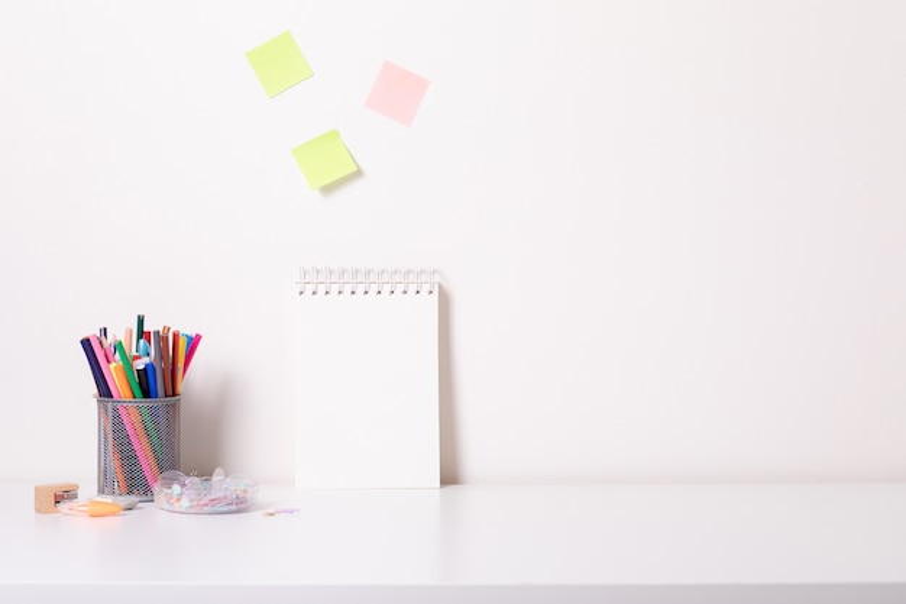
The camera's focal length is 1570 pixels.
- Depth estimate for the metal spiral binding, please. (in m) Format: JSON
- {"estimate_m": 1.57}
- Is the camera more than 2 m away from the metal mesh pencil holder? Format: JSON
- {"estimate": false}
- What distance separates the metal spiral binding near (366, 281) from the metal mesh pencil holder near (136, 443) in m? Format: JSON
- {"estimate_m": 0.28}
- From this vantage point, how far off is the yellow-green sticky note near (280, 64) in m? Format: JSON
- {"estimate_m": 1.57}
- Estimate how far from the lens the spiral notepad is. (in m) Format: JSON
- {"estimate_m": 1.55}
